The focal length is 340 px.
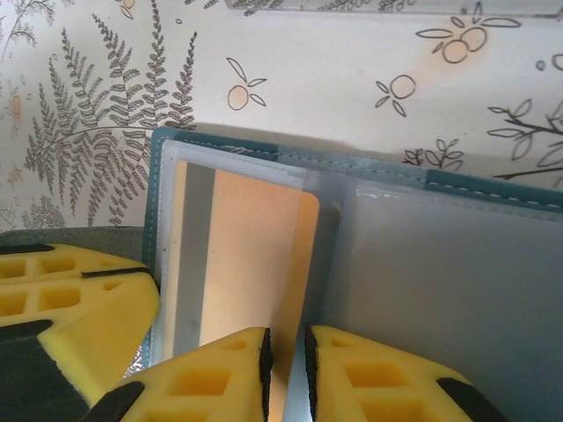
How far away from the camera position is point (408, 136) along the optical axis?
0.269 ft

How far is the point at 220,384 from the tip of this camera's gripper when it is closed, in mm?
27

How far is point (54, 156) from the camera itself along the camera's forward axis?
0.610 feet

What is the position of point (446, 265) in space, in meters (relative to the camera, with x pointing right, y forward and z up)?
(0.034, 0.071, -0.012)

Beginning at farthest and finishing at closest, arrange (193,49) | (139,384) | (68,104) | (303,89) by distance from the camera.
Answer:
1. (68,104)
2. (193,49)
3. (303,89)
4. (139,384)

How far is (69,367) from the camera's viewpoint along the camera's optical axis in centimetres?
9.1

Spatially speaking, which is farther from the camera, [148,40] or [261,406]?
[148,40]

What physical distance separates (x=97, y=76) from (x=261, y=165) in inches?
4.42

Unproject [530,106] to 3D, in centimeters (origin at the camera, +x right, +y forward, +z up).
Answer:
(4.9, 6.8, 2.1)

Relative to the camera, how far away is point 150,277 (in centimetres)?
12.2

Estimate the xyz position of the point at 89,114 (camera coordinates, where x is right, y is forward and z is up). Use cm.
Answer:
(-9.2, 16.2, 4.6)

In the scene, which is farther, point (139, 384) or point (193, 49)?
point (193, 49)

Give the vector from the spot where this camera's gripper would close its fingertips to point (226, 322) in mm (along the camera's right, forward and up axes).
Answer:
(-19, 12, 1)

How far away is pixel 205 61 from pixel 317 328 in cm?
9.3

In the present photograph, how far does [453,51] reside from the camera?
75mm

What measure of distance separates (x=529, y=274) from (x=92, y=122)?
0.176 m

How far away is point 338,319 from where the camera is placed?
8.8 centimetres

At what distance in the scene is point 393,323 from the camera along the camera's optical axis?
0.079 metres

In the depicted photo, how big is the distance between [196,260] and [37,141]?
0.505ft

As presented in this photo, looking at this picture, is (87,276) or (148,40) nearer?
(87,276)

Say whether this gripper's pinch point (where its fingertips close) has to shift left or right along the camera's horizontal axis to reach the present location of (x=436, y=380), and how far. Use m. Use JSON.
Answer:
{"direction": "right", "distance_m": 0.027}

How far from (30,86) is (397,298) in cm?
22.7

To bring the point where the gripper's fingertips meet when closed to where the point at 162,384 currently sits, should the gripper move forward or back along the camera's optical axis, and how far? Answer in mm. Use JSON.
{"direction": "back", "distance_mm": 30}

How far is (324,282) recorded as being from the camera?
0.291 ft

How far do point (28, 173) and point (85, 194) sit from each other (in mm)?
70

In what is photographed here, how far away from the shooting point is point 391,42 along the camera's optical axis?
3.23 inches

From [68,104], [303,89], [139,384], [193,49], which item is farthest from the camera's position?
[68,104]
